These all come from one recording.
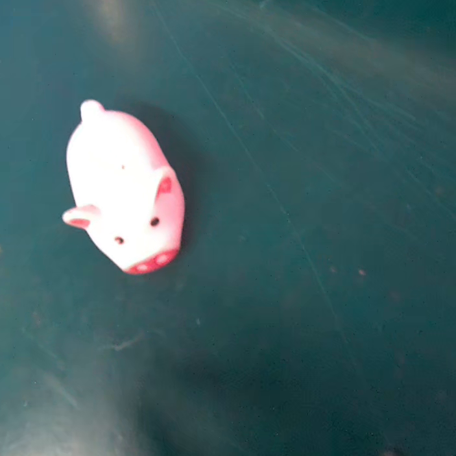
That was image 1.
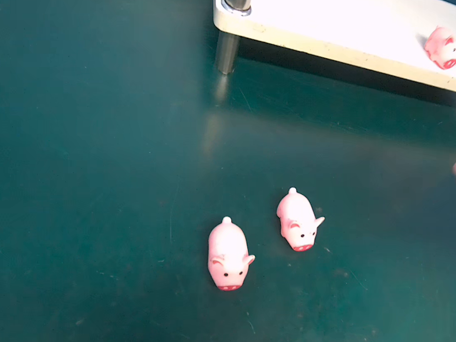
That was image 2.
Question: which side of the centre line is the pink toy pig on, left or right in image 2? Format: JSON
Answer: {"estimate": "right"}

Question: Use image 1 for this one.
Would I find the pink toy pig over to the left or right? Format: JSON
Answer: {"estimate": "left"}

